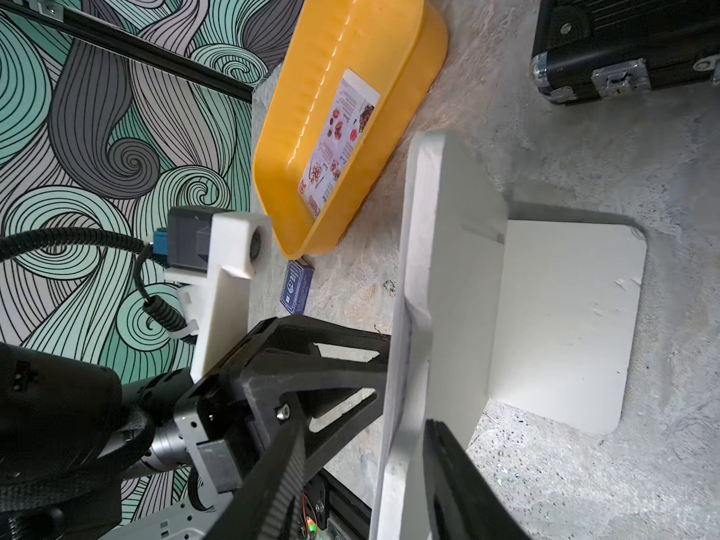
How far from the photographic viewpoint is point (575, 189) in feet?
0.815

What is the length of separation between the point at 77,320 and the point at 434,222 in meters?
0.760

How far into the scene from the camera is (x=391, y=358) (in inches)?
4.23

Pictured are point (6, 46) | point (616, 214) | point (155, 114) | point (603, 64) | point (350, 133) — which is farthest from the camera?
point (155, 114)

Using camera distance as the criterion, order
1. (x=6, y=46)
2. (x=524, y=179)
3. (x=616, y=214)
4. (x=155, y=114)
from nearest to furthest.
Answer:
(x=616, y=214) < (x=524, y=179) < (x=6, y=46) < (x=155, y=114)

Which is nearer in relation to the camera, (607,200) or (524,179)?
(607,200)

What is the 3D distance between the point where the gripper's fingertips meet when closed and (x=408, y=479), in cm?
2.8

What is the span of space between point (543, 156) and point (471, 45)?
14.6cm

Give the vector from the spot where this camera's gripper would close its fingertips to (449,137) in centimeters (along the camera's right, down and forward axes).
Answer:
(3.0, -9.1, 0.6)

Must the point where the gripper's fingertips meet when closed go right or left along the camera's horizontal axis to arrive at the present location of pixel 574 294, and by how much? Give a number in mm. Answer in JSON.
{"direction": "right", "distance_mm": 173}

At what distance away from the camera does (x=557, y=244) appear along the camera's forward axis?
0.841 ft

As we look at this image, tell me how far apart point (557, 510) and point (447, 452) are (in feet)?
0.901

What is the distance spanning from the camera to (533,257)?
0.885 feet

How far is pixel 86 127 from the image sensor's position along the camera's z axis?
58.3 centimetres

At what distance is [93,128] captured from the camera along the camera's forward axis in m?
0.591

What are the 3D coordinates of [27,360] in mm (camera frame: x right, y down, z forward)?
(-156, 39, 141)

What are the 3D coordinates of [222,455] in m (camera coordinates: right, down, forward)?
(-0.066, 0.084, 0.147)

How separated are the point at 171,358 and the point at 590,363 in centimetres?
78.7

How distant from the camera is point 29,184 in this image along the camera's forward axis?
1.744 feet

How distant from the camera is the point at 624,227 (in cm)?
22.5

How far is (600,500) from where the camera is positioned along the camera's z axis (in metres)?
0.233

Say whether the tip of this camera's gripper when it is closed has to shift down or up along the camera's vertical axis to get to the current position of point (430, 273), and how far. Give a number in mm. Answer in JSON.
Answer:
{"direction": "up", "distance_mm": 49}

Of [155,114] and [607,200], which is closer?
[607,200]

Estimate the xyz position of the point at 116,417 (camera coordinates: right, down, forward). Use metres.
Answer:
(-0.140, 0.079, 0.173)

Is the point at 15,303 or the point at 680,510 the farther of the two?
the point at 15,303

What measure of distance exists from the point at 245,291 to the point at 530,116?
0.916 feet

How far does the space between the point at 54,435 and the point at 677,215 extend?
15.12 inches
